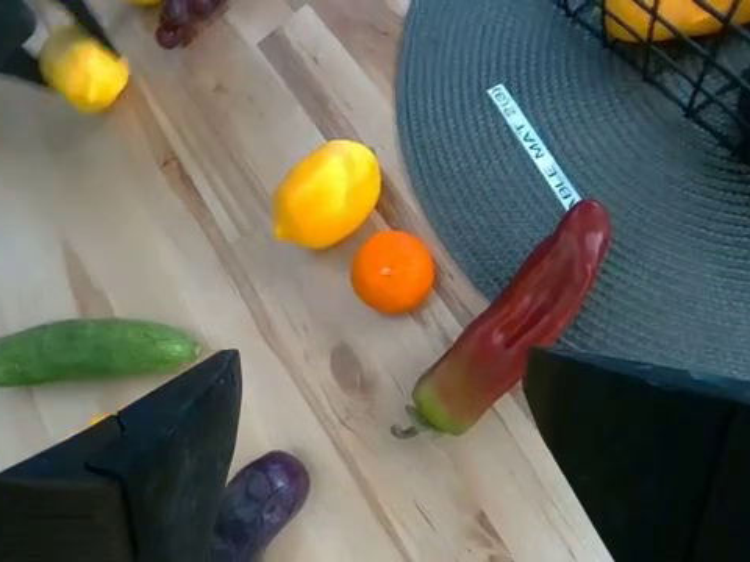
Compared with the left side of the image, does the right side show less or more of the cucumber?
less
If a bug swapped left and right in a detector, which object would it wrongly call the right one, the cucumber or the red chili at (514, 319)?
the cucumber
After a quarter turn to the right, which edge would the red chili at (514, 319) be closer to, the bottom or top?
bottom
